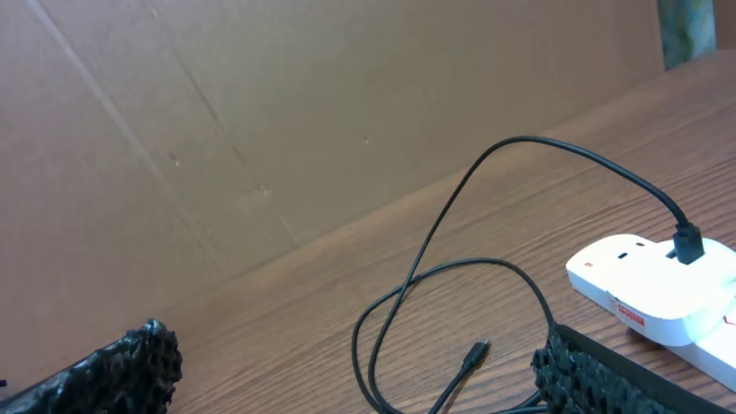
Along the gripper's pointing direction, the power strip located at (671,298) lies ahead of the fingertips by 10.6 cm.
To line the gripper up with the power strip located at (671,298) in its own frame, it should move 18.1 cm to the right and 7.0 cm down.
